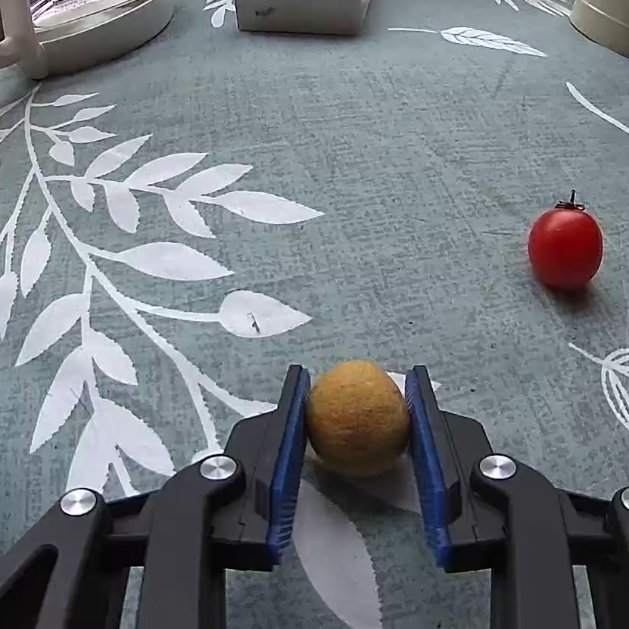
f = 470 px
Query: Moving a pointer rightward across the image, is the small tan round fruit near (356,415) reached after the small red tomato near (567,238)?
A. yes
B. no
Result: B
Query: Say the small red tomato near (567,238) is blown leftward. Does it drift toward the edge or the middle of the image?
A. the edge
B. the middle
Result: B
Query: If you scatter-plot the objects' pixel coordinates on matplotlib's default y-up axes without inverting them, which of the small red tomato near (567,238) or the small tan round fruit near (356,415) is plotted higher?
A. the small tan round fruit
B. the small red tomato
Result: A
